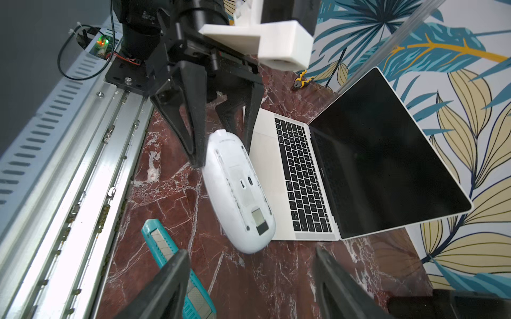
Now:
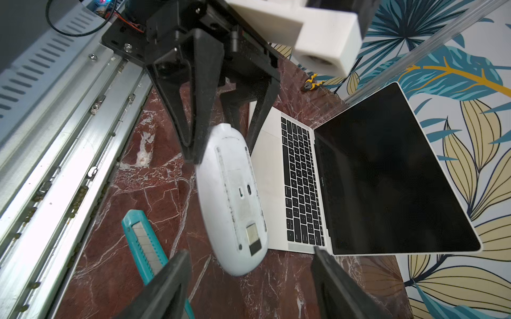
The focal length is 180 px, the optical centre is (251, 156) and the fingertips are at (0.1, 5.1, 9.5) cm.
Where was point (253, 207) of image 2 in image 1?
[256, 195]
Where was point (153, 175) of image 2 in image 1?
[163, 187]
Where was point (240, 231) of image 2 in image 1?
[246, 215]
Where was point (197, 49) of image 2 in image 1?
[185, 76]
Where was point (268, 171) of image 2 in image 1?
[268, 170]
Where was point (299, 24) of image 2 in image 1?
[257, 37]
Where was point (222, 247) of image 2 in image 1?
[231, 229]
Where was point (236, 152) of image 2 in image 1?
[233, 151]
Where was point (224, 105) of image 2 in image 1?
[220, 115]
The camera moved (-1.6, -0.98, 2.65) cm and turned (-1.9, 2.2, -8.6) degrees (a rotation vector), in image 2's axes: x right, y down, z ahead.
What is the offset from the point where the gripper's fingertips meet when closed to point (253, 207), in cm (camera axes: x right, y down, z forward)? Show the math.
Same point in image 1: (256, 195)
Lens distortion: small, but non-square pixels can throw off triangulation
Depth ≈ 14.9 cm
Right of the camera ≈ 0.2 cm
Down from the camera ≈ 3.9 cm
Offset = (right, down, depth) − fingertips = (0.2, 3.9, 14.9) − (0.1, 5.1, 9.5) = (0.1, -1.2, 5.4) cm
Is that point where the fingertips would close? no
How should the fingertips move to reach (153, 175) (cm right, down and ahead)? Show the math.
Same point in image 1: (163, 187)
Lens distortion: small
Without the rotation = (163, 187) rotated by (1.9, -2.2, 8.6) degrees = (151, 167)
Shift in y = 167 − 175 = -8 px, too small to triangulate
Depth ≈ 25.0 cm
Right of the camera ≈ -13.6 cm
Down from the camera ≈ 2.4 cm
Offset = (right, down, depth) − fingertips = (-13.6, 2.4, 25.0) − (0.1, 5.1, 9.5) = (-13.7, -2.7, 15.5) cm
Is that point where the fingertips would close? no
